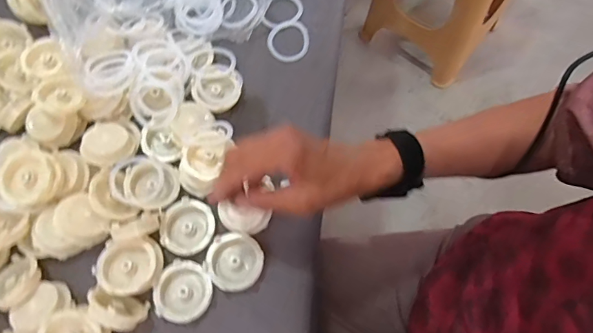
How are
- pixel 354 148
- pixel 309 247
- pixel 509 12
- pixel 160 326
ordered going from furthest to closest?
1. pixel 509 12
2. pixel 309 247
3. pixel 160 326
4. pixel 354 148

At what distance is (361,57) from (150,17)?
0.958 metres

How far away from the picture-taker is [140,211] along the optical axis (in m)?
0.462

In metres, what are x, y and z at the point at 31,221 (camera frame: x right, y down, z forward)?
(-0.284, 0.059, 0.451)

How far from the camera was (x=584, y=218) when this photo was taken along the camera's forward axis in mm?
266

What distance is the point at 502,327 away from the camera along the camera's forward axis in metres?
0.312

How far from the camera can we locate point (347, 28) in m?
1.498

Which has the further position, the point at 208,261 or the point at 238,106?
the point at 238,106

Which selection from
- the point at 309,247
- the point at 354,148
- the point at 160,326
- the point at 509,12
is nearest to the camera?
the point at 354,148

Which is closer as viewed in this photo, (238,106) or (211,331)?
(211,331)

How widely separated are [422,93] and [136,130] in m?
1.049

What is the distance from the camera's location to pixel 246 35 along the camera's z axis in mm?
552

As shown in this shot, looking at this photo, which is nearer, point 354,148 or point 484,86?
point 354,148

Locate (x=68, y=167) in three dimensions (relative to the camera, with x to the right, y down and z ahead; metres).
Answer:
(-0.254, 0.001, 0.470)

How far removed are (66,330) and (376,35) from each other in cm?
131.8

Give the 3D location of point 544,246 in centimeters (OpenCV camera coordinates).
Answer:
(17.1, 5.5, 29.2)

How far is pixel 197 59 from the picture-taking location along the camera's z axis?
0.550 meters

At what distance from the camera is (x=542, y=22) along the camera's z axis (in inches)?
58.07

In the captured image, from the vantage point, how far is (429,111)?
1.344m

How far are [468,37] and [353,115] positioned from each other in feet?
1.423

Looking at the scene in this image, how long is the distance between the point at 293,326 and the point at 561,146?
302 millimetres

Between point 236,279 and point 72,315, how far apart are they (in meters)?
0.156

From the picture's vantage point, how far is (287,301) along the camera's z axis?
1.441 ft
